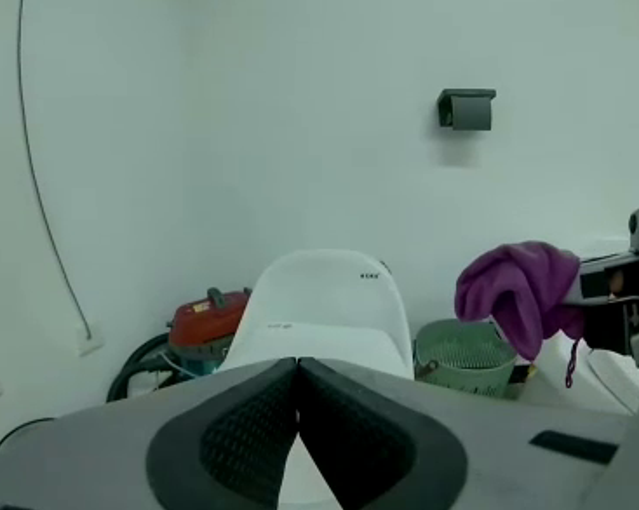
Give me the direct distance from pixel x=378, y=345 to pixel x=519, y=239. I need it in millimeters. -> 740
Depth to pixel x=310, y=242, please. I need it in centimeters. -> 103.4
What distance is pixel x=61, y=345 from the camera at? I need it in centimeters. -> 52.3
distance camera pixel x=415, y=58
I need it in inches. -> 31.7
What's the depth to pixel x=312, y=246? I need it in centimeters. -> 103.4
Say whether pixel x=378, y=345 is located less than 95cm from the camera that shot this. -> Yep
